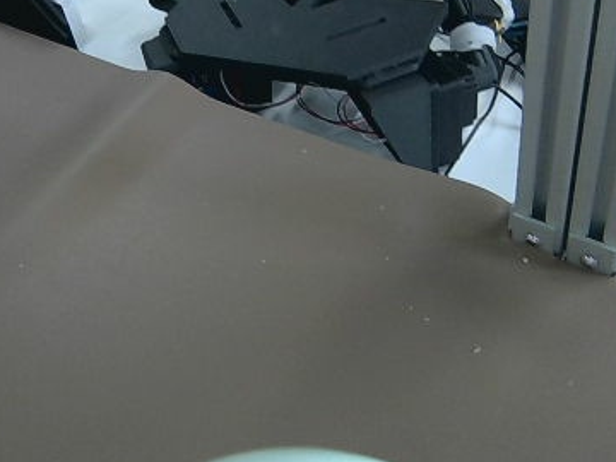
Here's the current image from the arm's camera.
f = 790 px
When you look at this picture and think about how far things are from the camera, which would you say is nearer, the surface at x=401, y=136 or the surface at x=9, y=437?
The surface at x=9, y=437.
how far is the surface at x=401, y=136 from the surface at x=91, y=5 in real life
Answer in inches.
21.8 inches.
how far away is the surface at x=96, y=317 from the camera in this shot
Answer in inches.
20.0 inches.
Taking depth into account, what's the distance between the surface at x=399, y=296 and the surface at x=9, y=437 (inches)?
9.6 inches.
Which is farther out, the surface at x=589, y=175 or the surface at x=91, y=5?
The surface at x=91, y=5.
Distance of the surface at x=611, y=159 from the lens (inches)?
16.9 inches.
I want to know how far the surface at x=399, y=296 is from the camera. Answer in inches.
19.4 inches.
